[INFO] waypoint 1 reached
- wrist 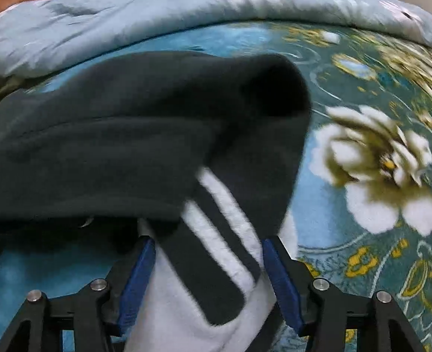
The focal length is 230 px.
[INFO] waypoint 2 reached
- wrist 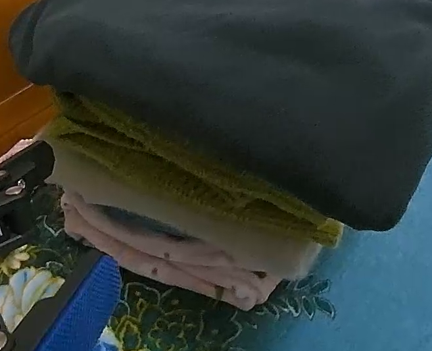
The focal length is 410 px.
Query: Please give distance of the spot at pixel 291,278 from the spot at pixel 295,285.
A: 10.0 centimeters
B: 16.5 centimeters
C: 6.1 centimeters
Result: C: 6.1 centimeters
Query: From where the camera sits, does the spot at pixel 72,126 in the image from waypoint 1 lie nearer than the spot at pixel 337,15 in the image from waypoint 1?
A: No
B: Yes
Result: B: Yes
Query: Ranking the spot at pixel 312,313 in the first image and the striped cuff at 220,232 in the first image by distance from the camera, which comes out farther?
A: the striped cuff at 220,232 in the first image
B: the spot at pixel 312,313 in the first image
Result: A: the striped cuff at 220,232 in the first image
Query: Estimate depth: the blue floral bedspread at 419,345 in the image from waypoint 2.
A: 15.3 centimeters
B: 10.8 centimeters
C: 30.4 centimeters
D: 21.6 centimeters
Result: C: 30.4 centimeters
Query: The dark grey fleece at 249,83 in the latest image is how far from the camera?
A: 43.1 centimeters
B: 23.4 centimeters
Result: B: 23.4 centimeters
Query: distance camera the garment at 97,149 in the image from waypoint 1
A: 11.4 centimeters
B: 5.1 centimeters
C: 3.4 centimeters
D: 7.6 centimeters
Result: A: 11.4 centimeters
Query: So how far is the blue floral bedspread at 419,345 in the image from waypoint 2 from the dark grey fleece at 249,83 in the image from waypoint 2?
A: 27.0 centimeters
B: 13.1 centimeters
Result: A: 27.0 centimeters
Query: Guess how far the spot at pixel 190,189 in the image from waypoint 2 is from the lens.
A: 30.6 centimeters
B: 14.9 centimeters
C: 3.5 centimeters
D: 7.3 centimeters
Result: A: 30.6 centimeters
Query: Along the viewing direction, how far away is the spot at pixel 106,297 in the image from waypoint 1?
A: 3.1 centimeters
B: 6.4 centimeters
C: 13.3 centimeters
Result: B: 6.4 centimeters
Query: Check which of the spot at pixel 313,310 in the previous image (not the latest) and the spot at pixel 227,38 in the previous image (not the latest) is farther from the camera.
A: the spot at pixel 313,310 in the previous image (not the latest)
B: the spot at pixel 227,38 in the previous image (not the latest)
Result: B: the spot at pixel 227,38 in the previous image (not the latest)
